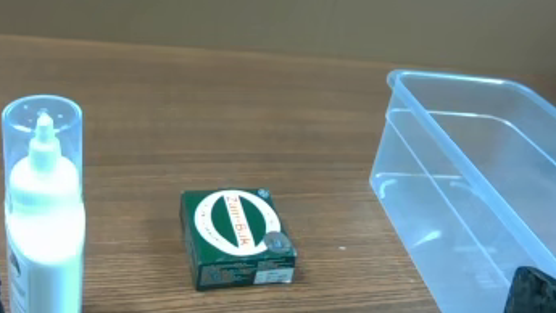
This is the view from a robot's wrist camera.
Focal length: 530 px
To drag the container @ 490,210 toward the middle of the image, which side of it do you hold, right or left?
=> left
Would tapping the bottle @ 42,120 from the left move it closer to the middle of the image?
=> yes
